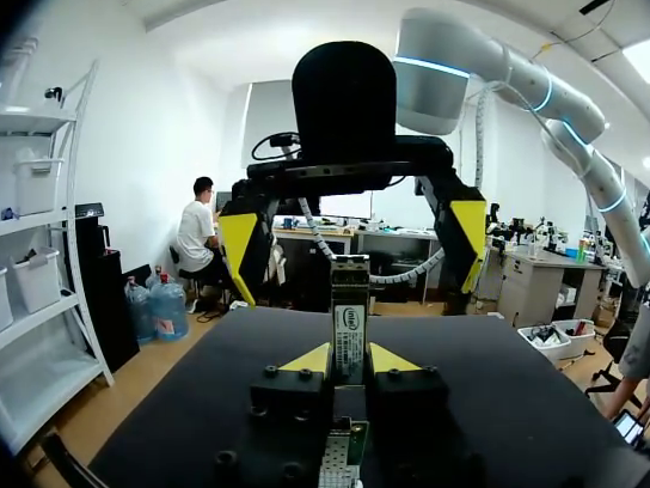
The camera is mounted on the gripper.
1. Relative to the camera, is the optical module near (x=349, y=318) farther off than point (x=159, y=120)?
no
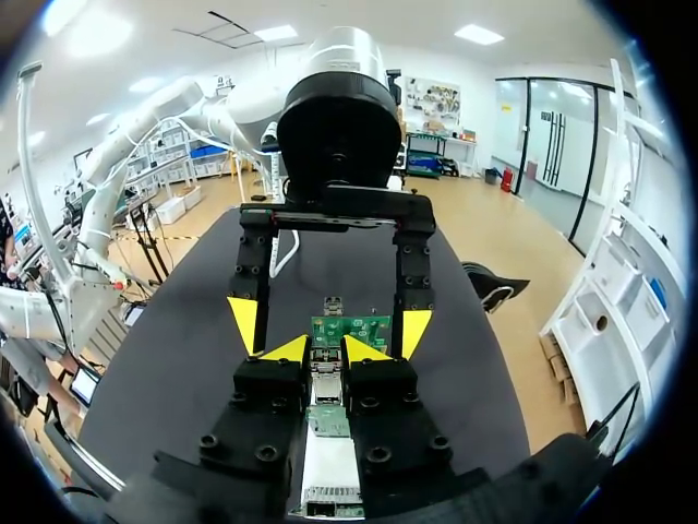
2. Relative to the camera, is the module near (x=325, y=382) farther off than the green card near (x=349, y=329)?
no
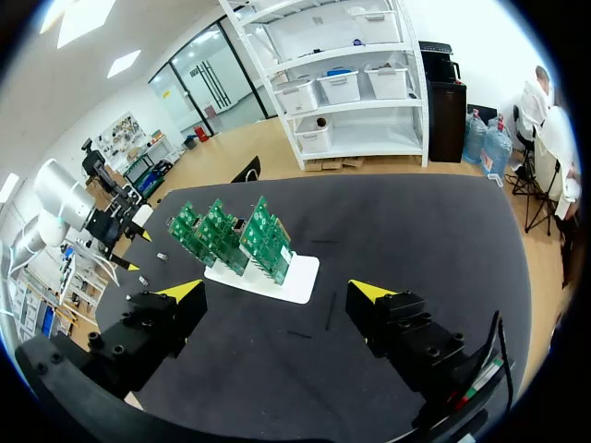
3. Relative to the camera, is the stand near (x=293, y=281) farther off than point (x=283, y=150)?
no
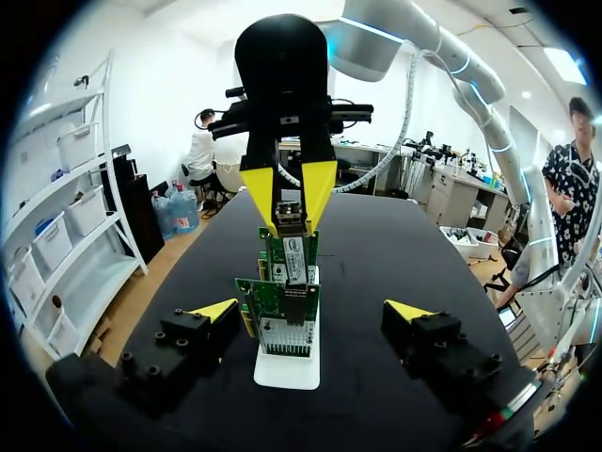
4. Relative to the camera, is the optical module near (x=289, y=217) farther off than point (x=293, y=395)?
no
